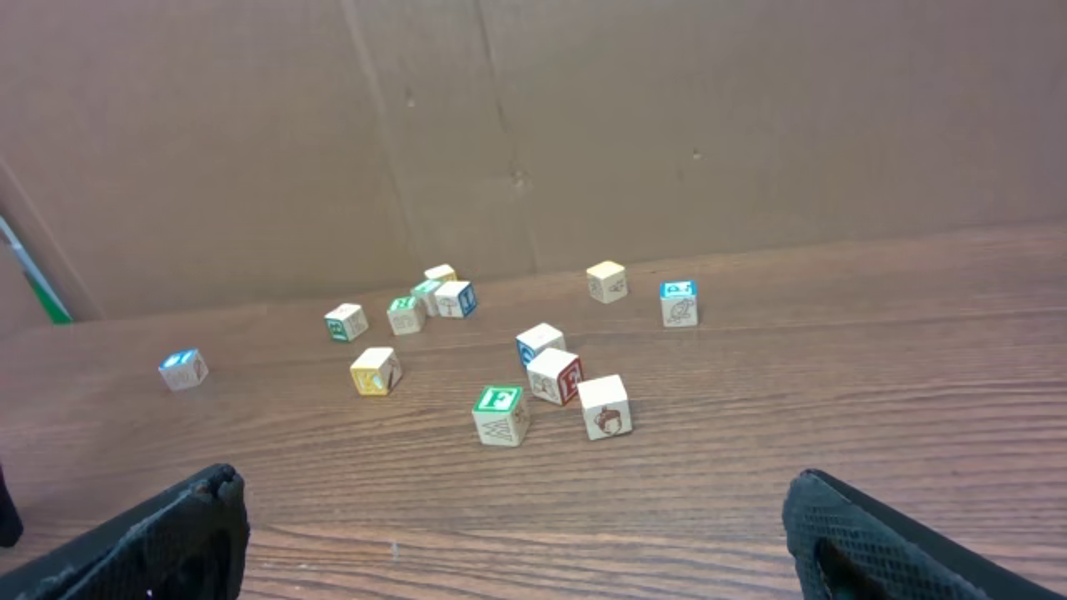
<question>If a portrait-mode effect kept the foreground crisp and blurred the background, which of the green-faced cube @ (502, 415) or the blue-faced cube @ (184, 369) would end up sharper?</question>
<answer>the green-faced cube</answer>
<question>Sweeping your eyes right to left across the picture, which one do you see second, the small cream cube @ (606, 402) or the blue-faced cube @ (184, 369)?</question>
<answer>the blue-faced cube</answer>
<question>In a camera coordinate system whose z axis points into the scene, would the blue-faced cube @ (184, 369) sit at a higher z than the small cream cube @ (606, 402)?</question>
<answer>yes</answer>
